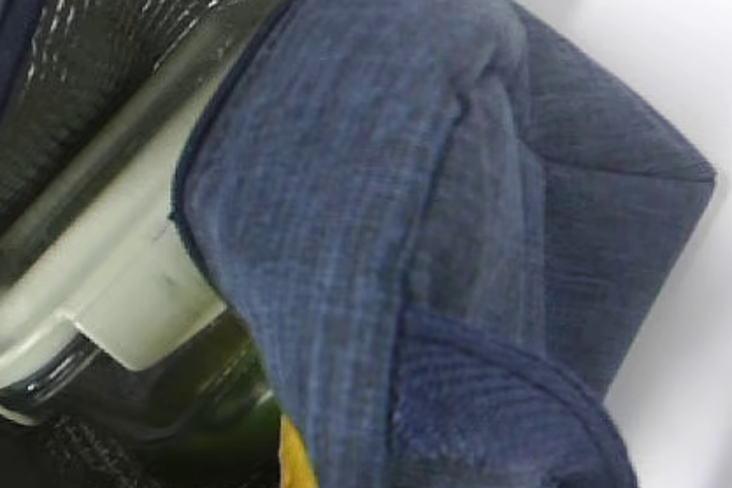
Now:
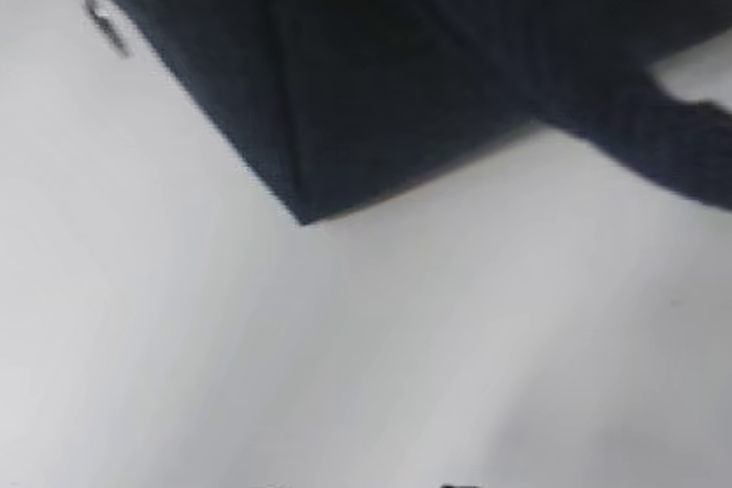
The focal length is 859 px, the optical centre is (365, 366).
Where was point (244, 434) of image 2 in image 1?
out of view
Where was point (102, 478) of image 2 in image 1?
out of view
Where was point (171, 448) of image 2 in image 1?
out of view
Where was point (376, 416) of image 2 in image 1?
out of view
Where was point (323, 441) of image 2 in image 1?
out of view
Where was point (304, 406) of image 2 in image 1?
out of view
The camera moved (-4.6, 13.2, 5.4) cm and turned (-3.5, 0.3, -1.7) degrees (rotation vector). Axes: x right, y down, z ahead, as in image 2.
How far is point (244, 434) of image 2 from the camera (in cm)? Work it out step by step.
Match in image 1: out of view, so can't triangulate
Estimated depth ≈ 25.1 cm
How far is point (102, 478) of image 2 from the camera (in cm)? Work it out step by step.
Match in image 1: out of view, so can't triangulate
Estimated depth ≈ 26.4 cm
